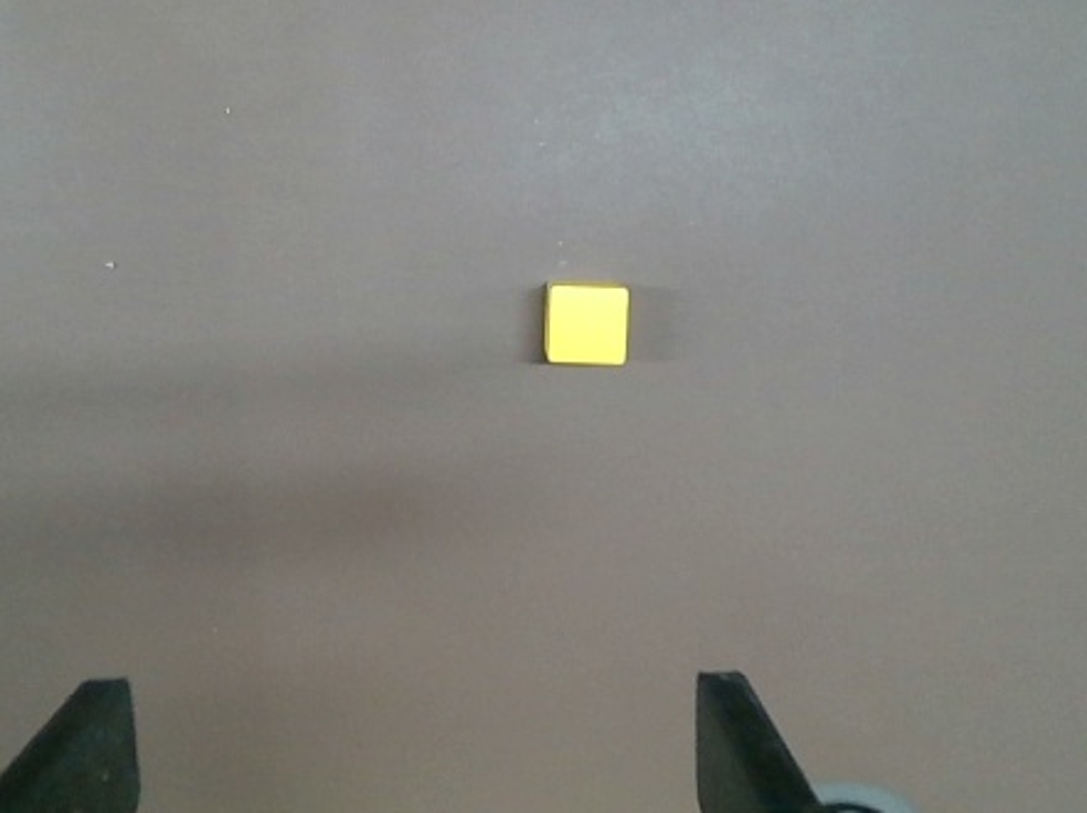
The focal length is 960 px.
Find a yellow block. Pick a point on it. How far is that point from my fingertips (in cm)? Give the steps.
Where the fingertips would meet: at (416, 690), depth ~ 16.4 cm
Yellow block: at (585, 314), depth ~ 63.3 cm
Ahead = object depth - fingertip depth = 63.3 - 16.4 = 46.9 cm
Right of the fingertips ~ 8.1 cm
Down from the fingertips ~ -7.9 cm
Straight-line distance = sqrt(ahead**2 + right**2 + down**2) = sqrt(46.9**2 + 8.1**2 + (-7.9)**2) = 48.2 cm
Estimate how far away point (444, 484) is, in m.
0.69
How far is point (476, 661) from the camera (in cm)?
70.4
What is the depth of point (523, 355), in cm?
67.4
